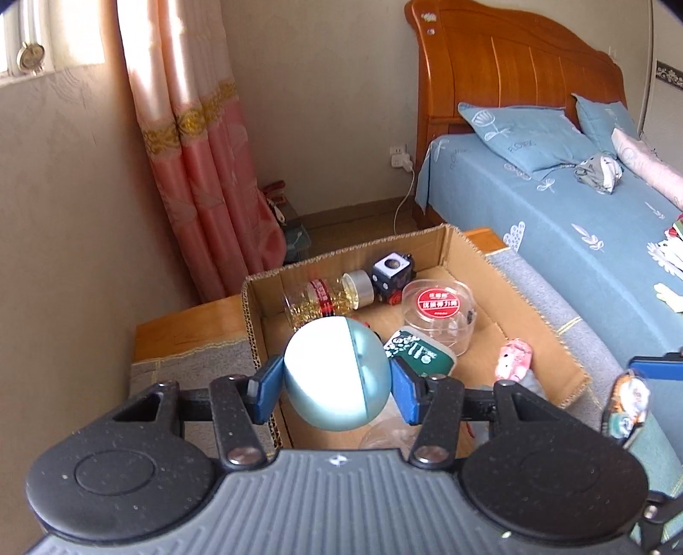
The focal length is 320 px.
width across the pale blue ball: 5 cm
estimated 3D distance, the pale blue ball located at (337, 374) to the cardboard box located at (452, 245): 29 cm
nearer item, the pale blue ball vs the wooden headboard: the pale blue ball
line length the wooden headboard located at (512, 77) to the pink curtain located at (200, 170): 133 cm
